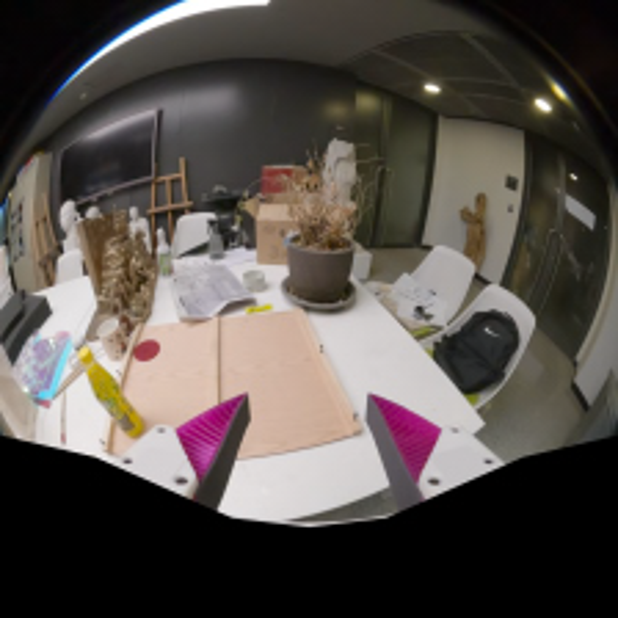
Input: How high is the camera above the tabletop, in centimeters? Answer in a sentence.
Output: The camera is at 45.6 centimetres.
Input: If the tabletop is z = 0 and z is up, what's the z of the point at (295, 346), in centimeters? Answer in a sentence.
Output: It's 0.0 centimetres up.
